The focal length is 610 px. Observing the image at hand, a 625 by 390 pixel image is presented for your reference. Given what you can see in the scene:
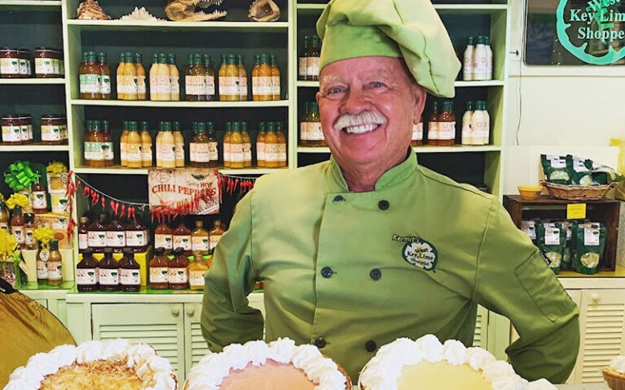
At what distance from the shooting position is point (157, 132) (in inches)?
134

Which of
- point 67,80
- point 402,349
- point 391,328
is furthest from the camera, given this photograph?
point 67,80

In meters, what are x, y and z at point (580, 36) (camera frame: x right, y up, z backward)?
(1.50, 0.89, -3.39)

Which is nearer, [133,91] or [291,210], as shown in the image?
[291,210]

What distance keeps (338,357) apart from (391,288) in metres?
0.20

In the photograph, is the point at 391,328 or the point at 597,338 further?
the point at 597,338

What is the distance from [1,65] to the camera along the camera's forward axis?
3072 mm

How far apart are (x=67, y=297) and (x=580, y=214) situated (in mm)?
2652

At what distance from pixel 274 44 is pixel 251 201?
2.00 meters

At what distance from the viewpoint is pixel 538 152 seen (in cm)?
342

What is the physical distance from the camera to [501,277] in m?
1.35

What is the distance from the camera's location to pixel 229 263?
1.56m

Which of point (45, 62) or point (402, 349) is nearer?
point (402, 349)

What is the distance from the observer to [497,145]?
320cm

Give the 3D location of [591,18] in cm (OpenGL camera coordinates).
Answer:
(155, 98, -337)

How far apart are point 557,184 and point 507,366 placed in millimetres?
2268

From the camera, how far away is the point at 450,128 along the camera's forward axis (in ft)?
10.4

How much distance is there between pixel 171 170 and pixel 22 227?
2.80 ft

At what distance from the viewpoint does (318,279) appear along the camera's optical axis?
4.55ft

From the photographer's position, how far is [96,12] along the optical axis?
305 cm

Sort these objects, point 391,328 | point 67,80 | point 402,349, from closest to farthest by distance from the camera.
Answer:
point 402,349 → point 391,328 → point 67,80

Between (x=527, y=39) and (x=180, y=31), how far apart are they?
6.34ft

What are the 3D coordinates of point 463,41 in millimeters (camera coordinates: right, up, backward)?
(829, 843, -3332)
